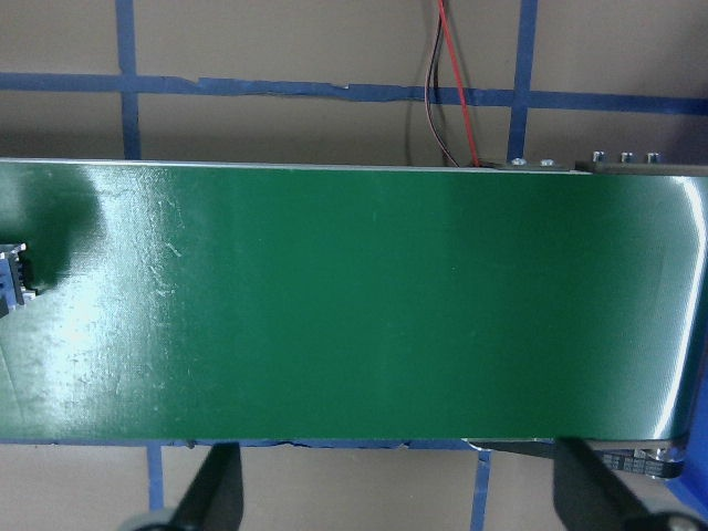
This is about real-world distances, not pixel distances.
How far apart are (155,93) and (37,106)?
72 mm

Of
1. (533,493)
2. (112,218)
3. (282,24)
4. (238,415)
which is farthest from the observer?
(533,493)

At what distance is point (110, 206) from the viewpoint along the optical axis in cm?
25.2

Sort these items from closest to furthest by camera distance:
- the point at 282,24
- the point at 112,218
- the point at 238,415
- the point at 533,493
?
the point at 112,218, the point at 238,415, the point at 282,24, the point at 533,493

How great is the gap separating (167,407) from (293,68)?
20.8 cm

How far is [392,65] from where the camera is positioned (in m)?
0.310

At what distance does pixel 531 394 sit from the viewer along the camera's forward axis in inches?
11.13

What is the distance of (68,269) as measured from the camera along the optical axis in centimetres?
25.8

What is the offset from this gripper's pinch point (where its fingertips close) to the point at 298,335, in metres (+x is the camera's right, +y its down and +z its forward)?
(-0.042, -0.021, 0.110)

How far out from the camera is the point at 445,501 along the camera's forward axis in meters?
0.389

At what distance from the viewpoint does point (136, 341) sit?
10.52 inches

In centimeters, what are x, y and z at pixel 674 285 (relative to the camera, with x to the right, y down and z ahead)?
(16.8, 1.1, 27.1)

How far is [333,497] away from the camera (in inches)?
15.13

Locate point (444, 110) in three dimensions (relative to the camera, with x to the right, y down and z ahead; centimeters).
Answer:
(5.4, -9.6, 31.7)

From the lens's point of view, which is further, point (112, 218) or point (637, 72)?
point (637, 72)

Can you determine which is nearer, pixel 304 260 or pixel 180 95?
pixel 304 260

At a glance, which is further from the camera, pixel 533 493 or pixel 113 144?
pixel 533 493

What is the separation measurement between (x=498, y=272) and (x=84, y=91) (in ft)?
0.866

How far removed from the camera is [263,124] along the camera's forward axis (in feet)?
1.037

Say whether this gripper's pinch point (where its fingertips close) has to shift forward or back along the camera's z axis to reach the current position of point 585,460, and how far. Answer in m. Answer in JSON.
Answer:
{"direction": "back", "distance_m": 0.032}

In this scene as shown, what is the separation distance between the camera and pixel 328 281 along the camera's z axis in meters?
0.264

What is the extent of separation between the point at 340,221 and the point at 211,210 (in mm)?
64

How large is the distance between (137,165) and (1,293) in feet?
0.301

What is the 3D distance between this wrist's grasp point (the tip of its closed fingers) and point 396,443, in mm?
227

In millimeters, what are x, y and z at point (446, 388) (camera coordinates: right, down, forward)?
(49, 67, 280)

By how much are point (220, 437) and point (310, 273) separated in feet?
0.343

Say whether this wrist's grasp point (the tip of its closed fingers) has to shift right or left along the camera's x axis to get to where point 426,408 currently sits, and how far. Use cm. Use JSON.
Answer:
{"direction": "right", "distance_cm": 2.7}
